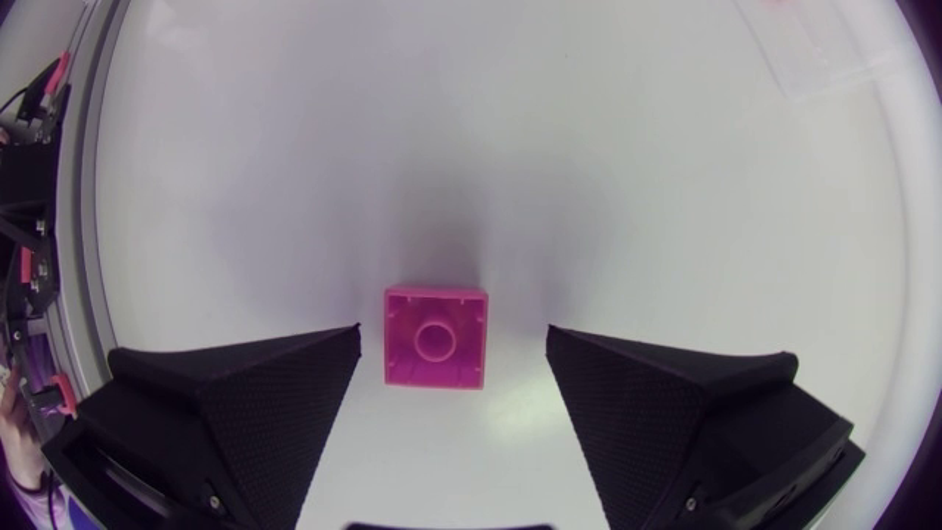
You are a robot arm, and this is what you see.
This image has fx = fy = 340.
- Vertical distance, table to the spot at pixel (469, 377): 0.021m
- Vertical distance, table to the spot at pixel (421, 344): 0.020m
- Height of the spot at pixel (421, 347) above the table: 0.021m
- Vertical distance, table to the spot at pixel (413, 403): 0.000m
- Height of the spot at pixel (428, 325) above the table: 0.020m
